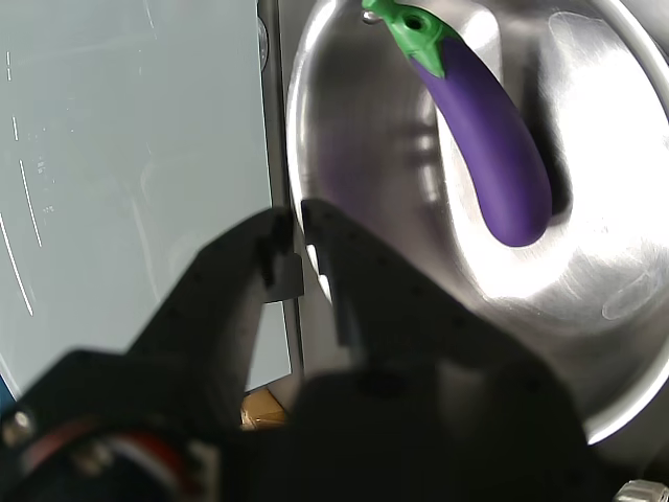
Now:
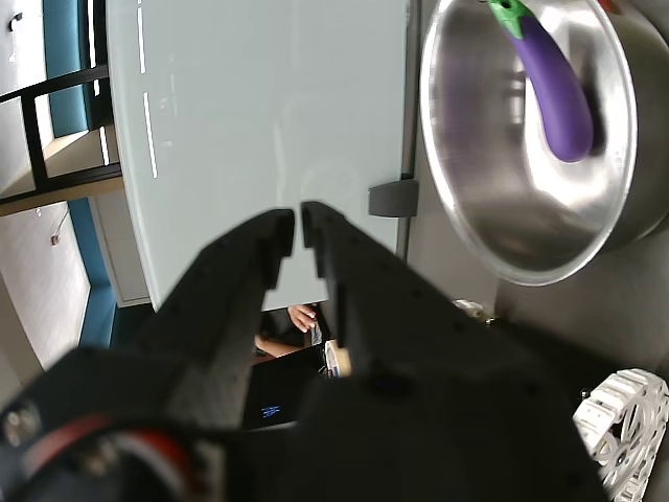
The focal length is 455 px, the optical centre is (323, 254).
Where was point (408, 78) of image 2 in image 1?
[270, 133]
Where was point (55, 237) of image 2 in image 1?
out of view
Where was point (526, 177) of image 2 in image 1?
[451, 262]
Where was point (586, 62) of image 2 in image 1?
[529, 90]
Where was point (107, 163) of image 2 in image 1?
out of view
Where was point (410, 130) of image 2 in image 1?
[281, 195]
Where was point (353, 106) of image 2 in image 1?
[208, 181]
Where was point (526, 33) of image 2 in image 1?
[449, 68]
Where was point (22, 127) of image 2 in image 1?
out of view
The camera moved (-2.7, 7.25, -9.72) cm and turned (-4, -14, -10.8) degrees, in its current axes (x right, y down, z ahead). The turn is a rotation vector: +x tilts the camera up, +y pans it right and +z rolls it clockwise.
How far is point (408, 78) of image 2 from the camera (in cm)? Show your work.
In image 1: (270, 133)
Lens distortion: too large to triangulate
Depth ≈ 55.4 cm
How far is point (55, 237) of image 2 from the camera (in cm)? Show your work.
In image 1: out of view, so can't triangulate
Depth ≈ 362.1 cm
